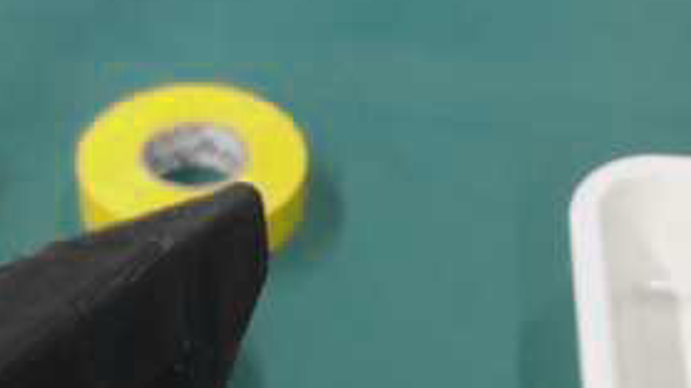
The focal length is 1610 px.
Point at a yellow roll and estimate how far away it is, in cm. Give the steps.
Position in the image: (170, 143)
Edge pixels: (78, 147), (307, 174)
Size in pixels = sqrt((307 - 78)^2 + (174 - 147)^2) = 231 px
Actual size: about 7.3 cm
Depth = focal length * actual size / size in pixels = 1610 * 7.3 / 231 = 50.9 cm
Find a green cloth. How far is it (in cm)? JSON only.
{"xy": [480, 23], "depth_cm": 63.0}
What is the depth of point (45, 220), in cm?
51.8
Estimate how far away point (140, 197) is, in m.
0.50
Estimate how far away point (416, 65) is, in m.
0.60
